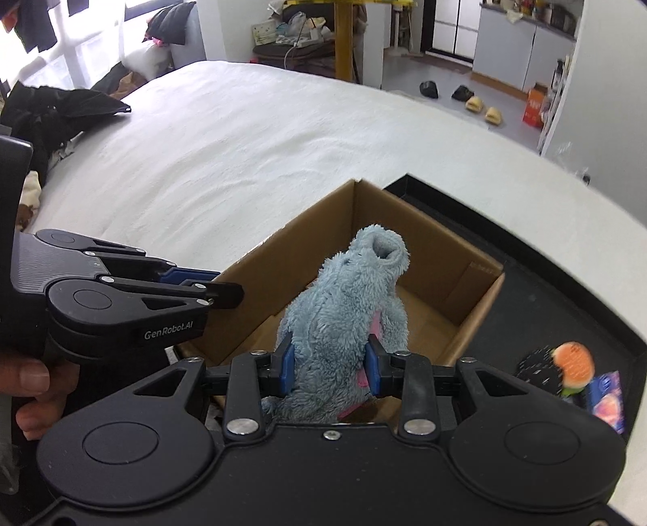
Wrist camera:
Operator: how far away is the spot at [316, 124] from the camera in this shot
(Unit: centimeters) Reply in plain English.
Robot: From the viewpoint of this photo, the spot at [316, 124] is 55.5cm away.
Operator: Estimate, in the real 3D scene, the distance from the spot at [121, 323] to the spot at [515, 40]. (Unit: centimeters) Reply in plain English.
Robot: The spot at [121, 323] and the spot at [515, 40] sit about 268.1cm from each other.
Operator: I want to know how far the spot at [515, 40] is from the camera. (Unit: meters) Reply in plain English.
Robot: Measured from the camera, the spot at [515, 40] is 1.475m away.
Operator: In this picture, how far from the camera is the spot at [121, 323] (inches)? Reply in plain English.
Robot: From the lens, the spot at [121, 323] is about 3.7in away.
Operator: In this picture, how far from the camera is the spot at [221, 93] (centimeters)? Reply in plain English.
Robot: The camera is separated from the spot at [221, 93] by 70.6cm.
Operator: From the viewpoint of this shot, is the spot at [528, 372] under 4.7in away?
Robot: no
